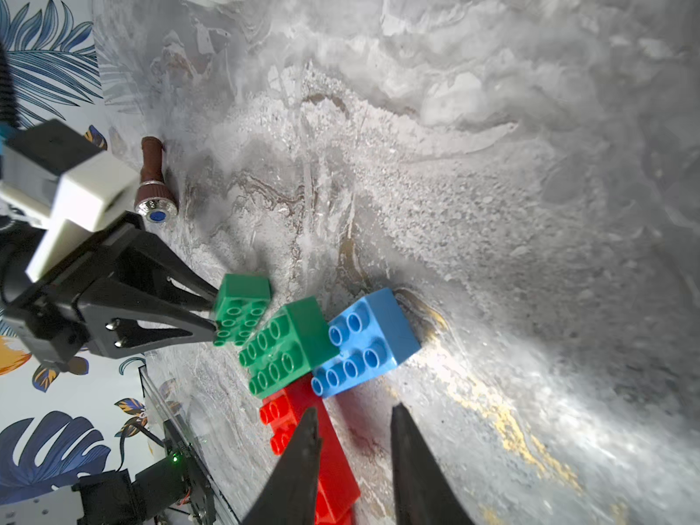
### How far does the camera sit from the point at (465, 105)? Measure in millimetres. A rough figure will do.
Looks like 107 millimetres.

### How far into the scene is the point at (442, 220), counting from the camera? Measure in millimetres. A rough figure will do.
120 millimetres or so.

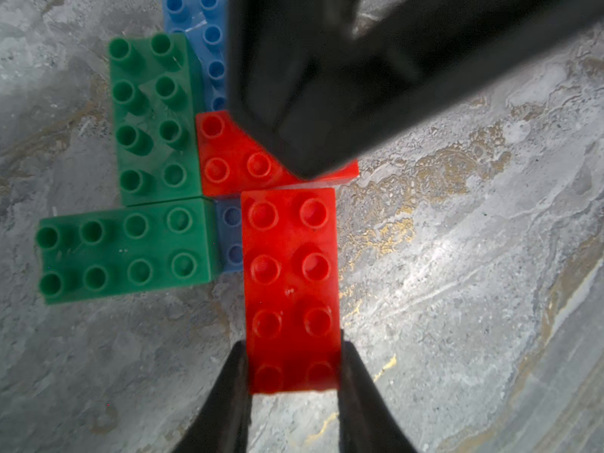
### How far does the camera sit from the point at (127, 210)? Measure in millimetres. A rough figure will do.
Looks like 88 millimetres.

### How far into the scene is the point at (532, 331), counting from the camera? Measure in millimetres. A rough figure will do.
147 millimetres or so.

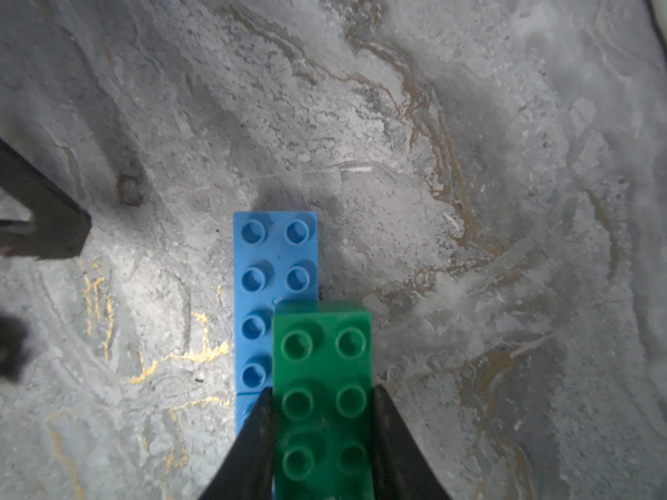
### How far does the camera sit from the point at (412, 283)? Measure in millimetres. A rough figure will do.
Looks like 120 millimetres.

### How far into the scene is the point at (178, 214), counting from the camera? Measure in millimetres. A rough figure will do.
110 millimetres or so.

